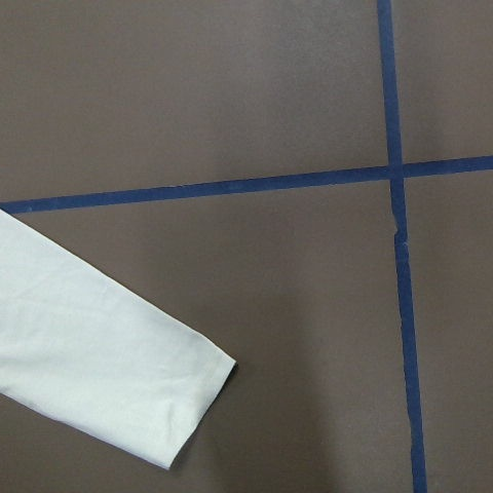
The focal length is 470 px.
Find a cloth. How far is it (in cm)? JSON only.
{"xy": [64, 341], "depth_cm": 37.5}
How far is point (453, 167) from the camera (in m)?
0.34
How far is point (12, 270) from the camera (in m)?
0.38
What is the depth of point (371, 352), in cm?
35.1
